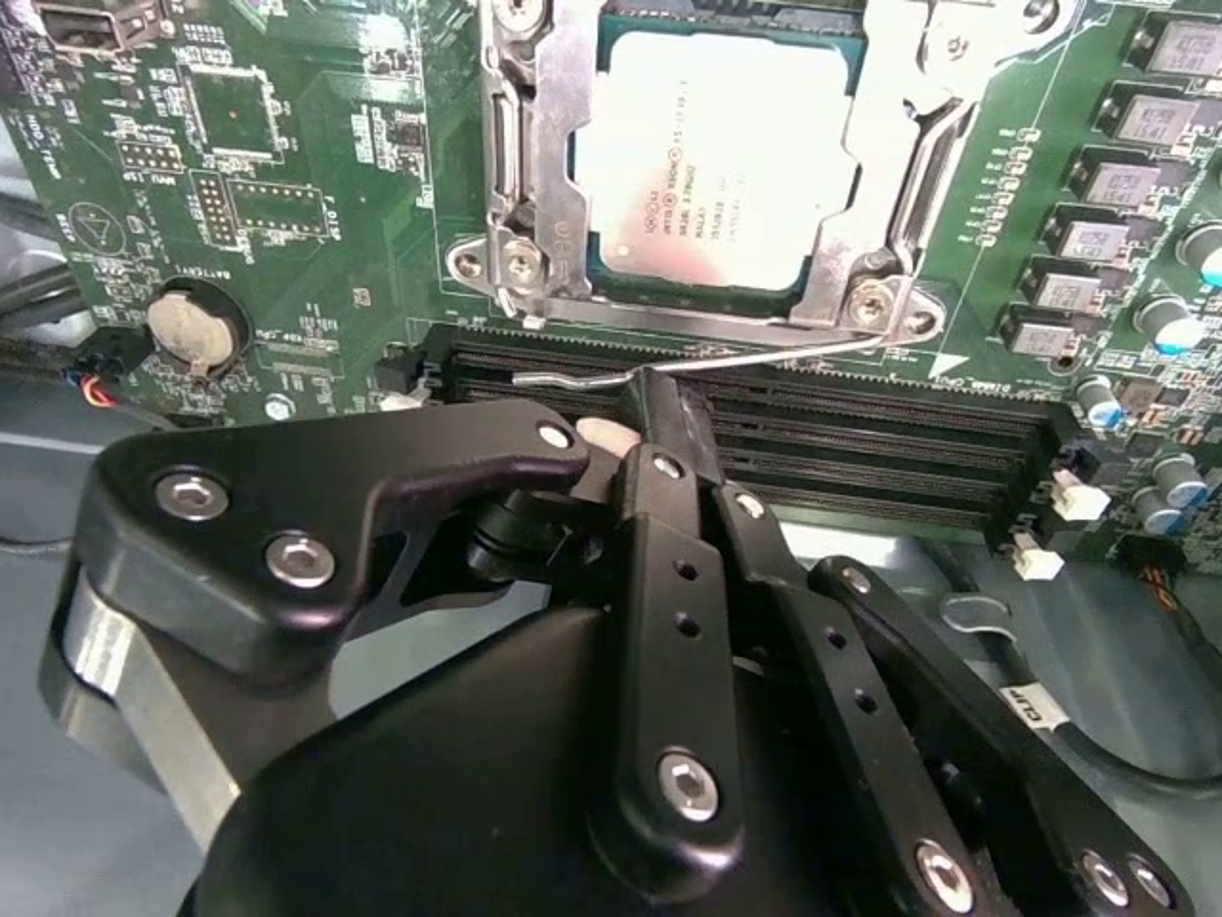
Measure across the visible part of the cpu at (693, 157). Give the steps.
Actual span ≈ 4.9 cm
Edges: (576, 147), (852, 172)
Span in pixels = sqrt((852 - 576)^2 + (172 - 147)^2) = 277 px
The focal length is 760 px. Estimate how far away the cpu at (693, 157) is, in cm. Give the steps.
Depth = focal length * actual span / span in pixels = 760 * 4.9 / 277 = 13.4 cm
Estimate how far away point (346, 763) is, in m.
0.059
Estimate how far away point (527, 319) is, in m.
0.164
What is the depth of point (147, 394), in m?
0.200
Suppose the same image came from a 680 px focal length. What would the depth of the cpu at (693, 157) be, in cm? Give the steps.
Depth = focal length * actual span / span in pixels = 680 * 4.9 / 277 = 12.0 cm
